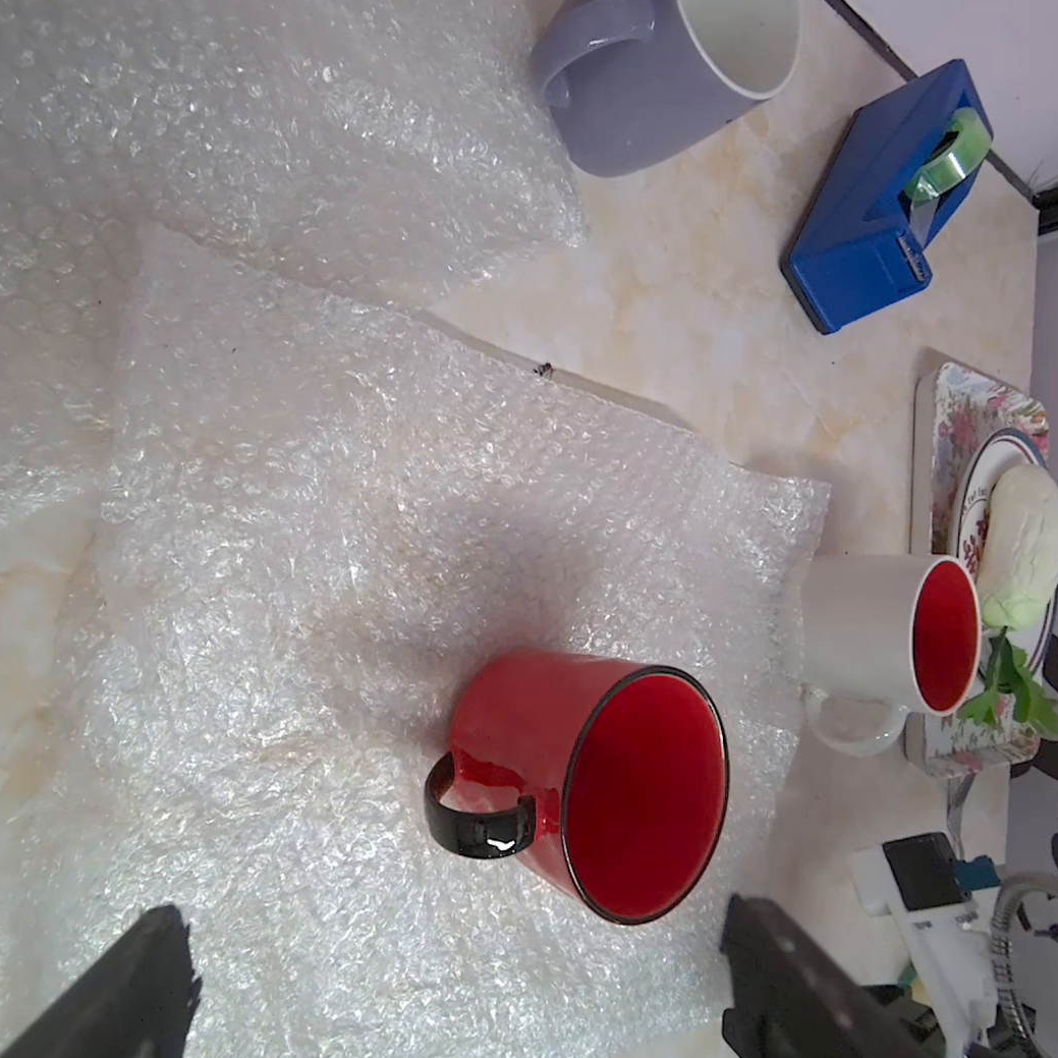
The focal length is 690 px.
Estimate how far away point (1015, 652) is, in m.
0.56
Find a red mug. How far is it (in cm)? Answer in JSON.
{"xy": [555, 795], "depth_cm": 23.5}
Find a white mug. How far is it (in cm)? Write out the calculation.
Position in the image: (887, 608)
Edge pixels: (804, 657), (977, 651)
Size in pixels = sqrt((977 - 804)**2 + (657 - 651)**2) = 173 px
Real size ~ 10.0 cm
Distance from the camera = focal length * real size / size in pixels = 690 * 10.0 / 173 = 39.9 cm
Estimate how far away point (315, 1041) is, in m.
0.27
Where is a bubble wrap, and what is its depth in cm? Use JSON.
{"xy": [378, 510], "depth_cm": 28.3}
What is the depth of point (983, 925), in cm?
33.9
